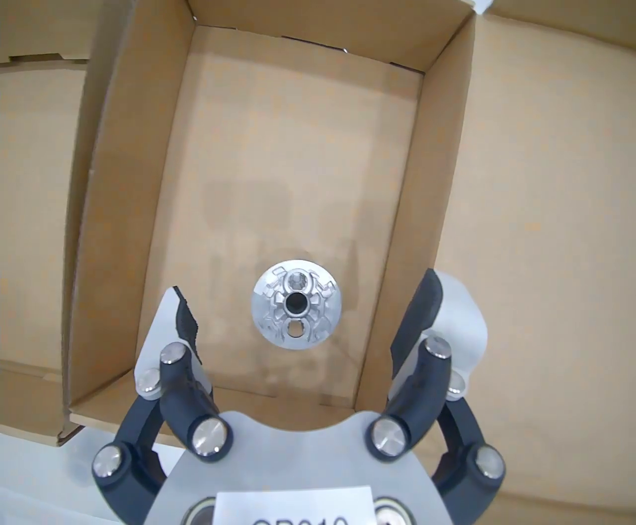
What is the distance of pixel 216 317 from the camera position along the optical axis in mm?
211

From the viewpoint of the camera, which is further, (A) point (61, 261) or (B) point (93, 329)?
(A) point (61, 261)

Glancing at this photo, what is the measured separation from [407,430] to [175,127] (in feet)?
0.838

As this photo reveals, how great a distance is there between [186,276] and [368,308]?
0.163 m

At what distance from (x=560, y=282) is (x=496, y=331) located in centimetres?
5.4

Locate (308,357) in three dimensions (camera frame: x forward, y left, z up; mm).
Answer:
(215, 6, -88)

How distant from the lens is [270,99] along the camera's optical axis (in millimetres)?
200

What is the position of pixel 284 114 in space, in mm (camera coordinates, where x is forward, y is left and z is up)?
(202, 27, 125)

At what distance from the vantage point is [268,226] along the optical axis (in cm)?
20.7

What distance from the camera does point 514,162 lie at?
145mm

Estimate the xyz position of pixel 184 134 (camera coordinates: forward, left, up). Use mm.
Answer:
(200, 113, 108)

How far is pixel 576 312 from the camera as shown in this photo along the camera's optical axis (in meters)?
0.146

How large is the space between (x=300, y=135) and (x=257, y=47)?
88 mm

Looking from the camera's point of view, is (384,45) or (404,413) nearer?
(404,413)

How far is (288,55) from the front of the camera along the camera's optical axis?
198mm

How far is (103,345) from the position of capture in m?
0.168

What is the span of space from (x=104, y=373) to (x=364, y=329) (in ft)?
0.688

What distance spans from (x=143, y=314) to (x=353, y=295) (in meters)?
0.186

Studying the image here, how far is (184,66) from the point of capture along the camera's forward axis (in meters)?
0.195

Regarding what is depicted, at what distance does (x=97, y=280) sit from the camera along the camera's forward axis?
15.3 centimetres

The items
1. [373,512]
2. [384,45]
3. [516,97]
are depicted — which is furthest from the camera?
[384,45]

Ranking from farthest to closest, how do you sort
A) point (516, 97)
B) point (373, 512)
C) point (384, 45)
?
point (384, 45), point (516, 97), point (373, 512)

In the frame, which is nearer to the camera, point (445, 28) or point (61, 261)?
point (445, 28)
